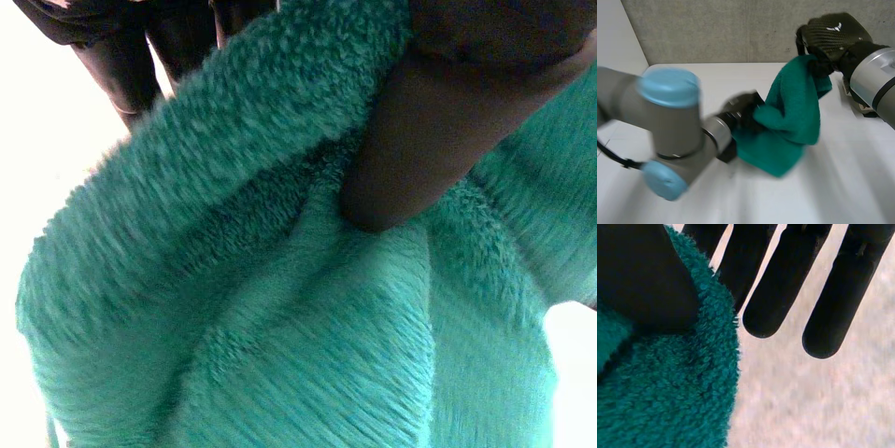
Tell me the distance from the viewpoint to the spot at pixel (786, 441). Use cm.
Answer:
Approx. 68.3cm.
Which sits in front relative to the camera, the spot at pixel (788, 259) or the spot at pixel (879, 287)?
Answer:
The spot at pixel (788, 259).
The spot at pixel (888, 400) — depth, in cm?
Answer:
Approx. 61.4cm.
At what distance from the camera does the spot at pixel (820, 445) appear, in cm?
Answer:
Approx. 65.6cm.
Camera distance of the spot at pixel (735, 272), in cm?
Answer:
Approx. 13.9cm.
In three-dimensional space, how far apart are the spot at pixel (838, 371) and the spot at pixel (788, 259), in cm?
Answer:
Approx. 55.2cm.
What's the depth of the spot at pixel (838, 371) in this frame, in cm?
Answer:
Approx. 65.4cm.
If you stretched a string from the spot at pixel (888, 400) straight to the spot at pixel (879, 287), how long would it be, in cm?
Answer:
Approx. 21.0cm.
